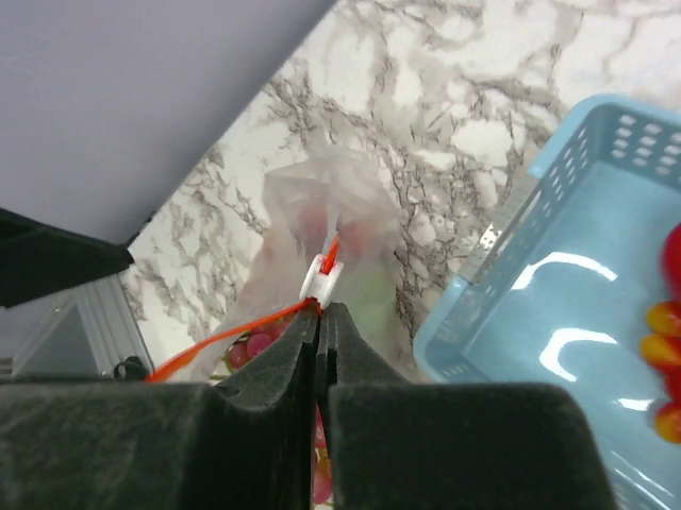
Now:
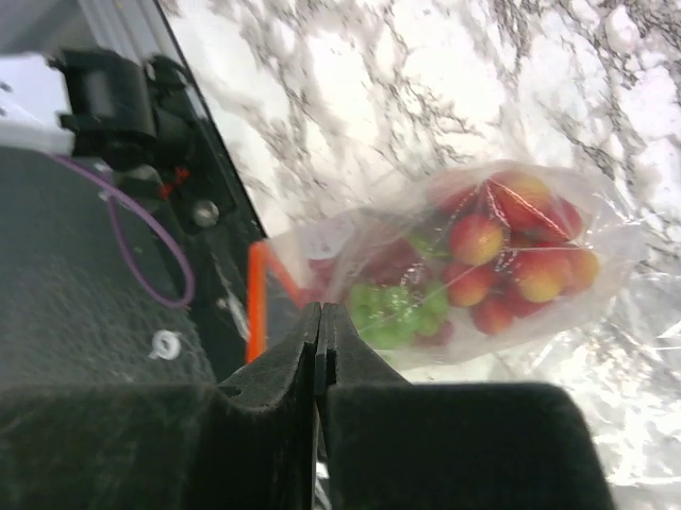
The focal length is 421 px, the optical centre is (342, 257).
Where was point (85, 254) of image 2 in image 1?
out of view
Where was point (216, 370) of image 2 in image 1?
out of view
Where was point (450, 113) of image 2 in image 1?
hidden
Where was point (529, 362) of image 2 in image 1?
out of view
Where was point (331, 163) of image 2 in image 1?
hidden
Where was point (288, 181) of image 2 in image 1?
hidden
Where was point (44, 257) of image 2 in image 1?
out of view
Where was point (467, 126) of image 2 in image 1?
hidden
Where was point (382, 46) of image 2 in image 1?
hidden
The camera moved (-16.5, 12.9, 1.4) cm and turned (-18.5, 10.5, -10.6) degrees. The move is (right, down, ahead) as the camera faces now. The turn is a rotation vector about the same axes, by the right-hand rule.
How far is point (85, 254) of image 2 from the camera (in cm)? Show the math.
In image 1: out of view, so can't triangulate
Depth ≈ 51.6 cm
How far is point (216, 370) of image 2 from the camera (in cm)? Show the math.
In image 1: out of view, so can't triangulate
Depth ≈ 46.5 cm
